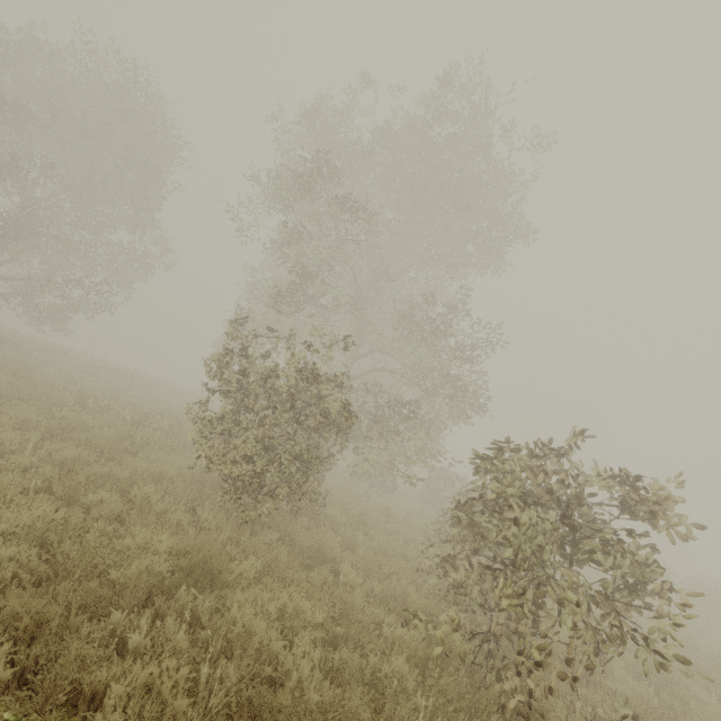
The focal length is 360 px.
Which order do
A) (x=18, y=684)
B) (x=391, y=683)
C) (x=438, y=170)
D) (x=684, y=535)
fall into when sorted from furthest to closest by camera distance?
(x=438, y=170)
(x=684, y=535)
(x=391, y=683)
(x=18, y=684)

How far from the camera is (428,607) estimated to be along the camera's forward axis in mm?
5461

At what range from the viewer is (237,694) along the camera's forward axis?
9.78ft

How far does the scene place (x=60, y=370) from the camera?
1515 centimetres

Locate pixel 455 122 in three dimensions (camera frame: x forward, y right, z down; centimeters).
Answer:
(1438, 380, -951)

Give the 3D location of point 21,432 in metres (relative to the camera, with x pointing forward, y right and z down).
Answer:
(7.17, -6.73, 1.42)

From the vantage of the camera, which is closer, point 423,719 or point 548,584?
point 423,719

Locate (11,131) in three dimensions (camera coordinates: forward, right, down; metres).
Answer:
(14.38, -13.90, -9.14)

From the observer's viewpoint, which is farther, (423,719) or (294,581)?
(294,581)

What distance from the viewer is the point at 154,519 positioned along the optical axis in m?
5.81

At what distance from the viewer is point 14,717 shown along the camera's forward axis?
2.61 meters

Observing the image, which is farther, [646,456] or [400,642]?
[646,456]

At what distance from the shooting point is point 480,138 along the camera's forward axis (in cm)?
1567

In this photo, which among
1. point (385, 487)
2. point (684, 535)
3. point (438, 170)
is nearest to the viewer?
point (684, 535)

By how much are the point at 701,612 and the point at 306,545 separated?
20515mm

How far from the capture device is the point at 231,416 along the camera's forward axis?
6.76 meters

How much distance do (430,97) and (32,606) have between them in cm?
1702

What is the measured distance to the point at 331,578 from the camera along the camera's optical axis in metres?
6.00

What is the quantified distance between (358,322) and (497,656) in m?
12.4

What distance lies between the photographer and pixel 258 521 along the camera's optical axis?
7.77 m
